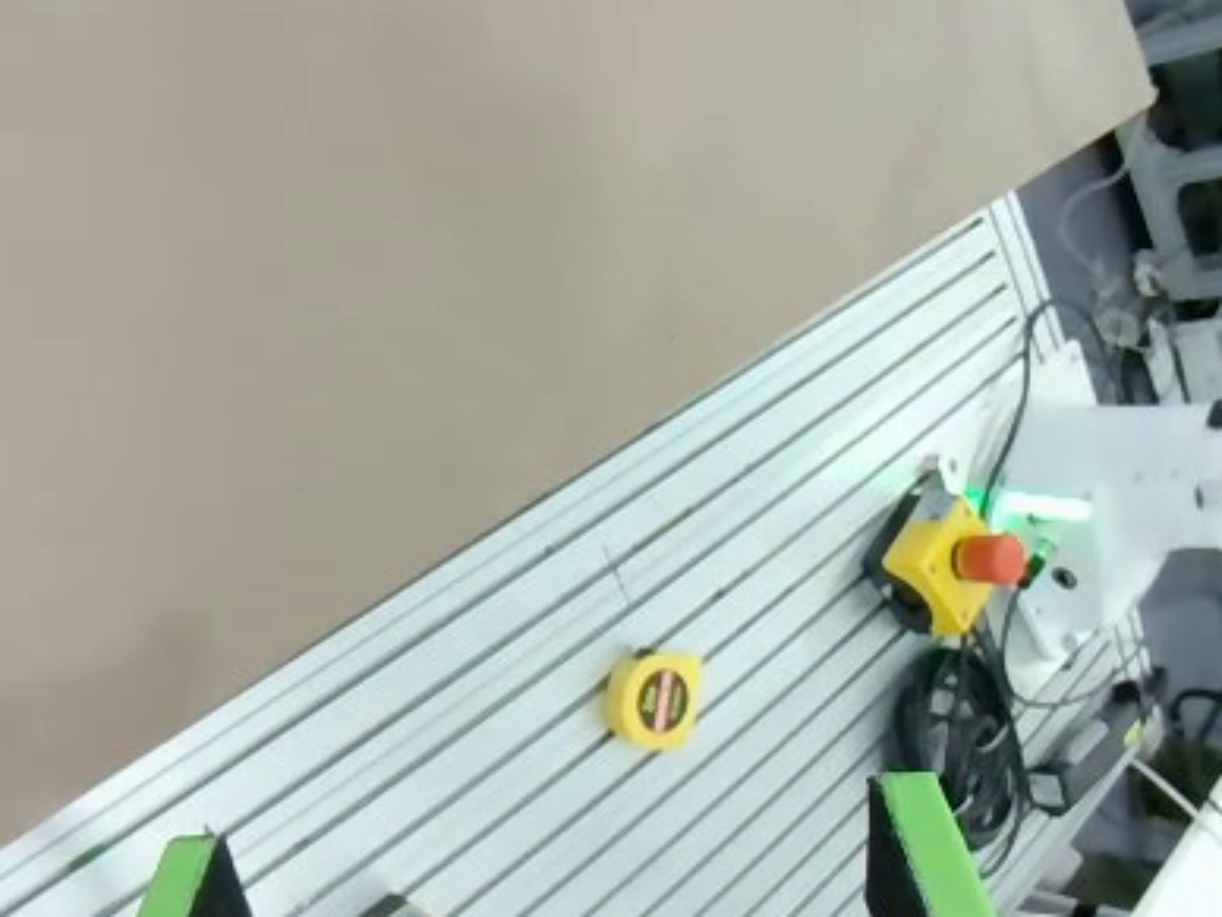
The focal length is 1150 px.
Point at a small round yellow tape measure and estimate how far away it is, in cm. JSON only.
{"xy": [656, 688], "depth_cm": 69.3}
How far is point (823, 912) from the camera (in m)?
0.81
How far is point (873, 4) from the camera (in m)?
0.63
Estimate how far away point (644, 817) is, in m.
0.71
